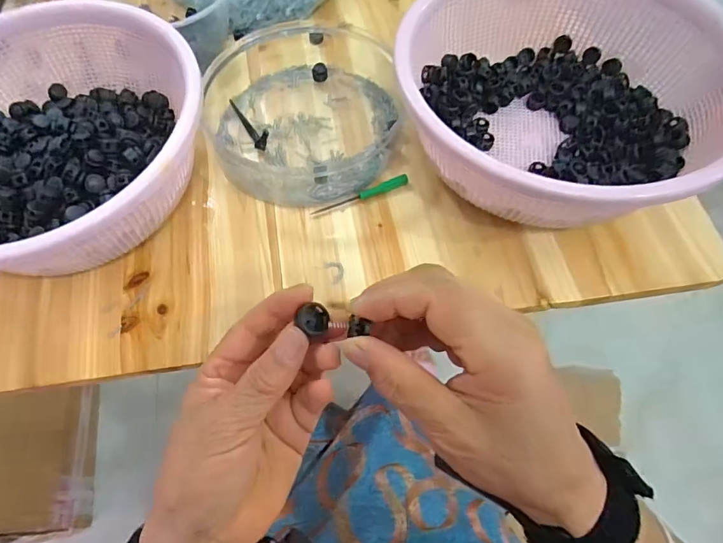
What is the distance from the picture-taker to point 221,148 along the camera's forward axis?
18.41 inches

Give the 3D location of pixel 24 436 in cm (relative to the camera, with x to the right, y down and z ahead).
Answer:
(-57.8, 28.3, 74.3)

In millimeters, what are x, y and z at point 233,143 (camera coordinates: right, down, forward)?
(-135, -133, 471)

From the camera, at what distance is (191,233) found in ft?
1.38

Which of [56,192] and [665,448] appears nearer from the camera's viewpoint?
[56,192]

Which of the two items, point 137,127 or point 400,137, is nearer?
point 137,127

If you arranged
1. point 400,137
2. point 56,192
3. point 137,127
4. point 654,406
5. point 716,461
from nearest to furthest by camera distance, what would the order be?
point 56,192 → point 137,127 → point 400,137 → point 716,461 → point 654,406

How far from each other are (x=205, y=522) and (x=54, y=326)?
0.866ft

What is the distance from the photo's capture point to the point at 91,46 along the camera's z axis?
534mm

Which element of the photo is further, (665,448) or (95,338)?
(665,448)

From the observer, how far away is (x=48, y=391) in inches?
31.51

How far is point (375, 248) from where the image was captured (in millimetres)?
417

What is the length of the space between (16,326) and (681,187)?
53.1 cm

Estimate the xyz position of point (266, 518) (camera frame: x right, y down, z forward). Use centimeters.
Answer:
(-5.0, 12.8, 23.6)

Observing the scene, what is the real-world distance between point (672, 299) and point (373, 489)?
1071 mm

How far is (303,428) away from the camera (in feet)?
0.84

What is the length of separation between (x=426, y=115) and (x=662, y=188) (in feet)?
0.56

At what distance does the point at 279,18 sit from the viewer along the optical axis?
550 millimetres

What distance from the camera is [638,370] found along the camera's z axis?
1.30 metres

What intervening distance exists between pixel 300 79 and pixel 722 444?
1.26m

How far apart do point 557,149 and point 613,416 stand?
87.8cm

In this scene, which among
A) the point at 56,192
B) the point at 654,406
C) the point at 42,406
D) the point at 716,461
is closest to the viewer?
the point at 56,192

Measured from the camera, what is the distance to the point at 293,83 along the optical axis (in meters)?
0.51
